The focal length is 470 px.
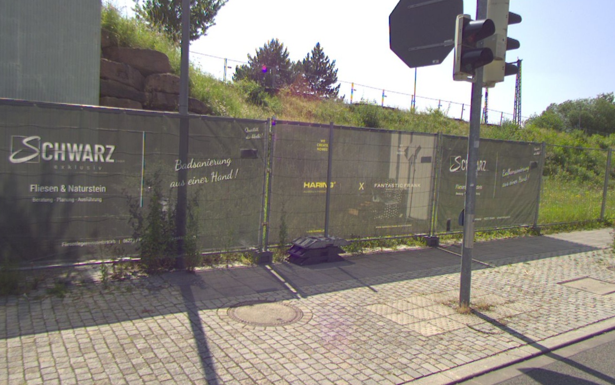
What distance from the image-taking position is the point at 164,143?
5794 mm

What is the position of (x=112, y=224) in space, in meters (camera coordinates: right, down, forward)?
(-2.35, 0.36, 5.54)

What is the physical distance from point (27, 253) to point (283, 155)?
3433mm

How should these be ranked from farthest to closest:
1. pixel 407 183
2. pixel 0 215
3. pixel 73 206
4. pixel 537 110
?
pixel 537 110
pixel 407 183
pixel 73 206
pixel 0 215

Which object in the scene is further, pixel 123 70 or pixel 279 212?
pixel 123 70

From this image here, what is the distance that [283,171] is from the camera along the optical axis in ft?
22.3

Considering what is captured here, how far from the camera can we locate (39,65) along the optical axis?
825 centimetres

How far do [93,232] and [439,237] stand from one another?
593cm

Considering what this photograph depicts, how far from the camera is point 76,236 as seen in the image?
5.32 m

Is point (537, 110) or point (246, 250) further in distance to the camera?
point (537, 110)

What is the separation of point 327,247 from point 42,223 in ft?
12.3

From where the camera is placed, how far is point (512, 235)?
10010mm

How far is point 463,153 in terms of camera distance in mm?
8969

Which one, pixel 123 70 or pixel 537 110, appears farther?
pixel 537 110

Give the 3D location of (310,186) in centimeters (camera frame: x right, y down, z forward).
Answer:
(4, -9, 712)

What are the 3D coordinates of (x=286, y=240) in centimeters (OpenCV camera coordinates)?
(-31, 68, 697)

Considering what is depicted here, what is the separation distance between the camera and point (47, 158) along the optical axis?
16.6 ft

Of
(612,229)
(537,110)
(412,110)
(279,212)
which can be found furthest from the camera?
(537,110)

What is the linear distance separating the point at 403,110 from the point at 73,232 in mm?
33720

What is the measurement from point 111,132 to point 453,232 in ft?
21.0

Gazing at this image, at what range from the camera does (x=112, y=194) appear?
18.1ft

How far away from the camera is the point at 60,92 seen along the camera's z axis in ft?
27.9

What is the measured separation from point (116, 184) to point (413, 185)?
498cm
